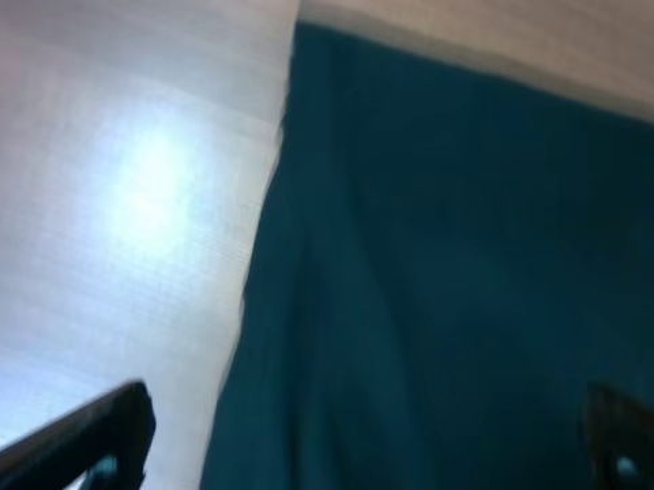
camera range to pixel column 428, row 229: 0.289m.
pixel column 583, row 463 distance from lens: 0.278m.
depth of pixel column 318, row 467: 0.270m.
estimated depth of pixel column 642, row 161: 0.302m.
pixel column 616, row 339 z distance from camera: 0.288m.
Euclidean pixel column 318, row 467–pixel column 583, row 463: 0.177m.
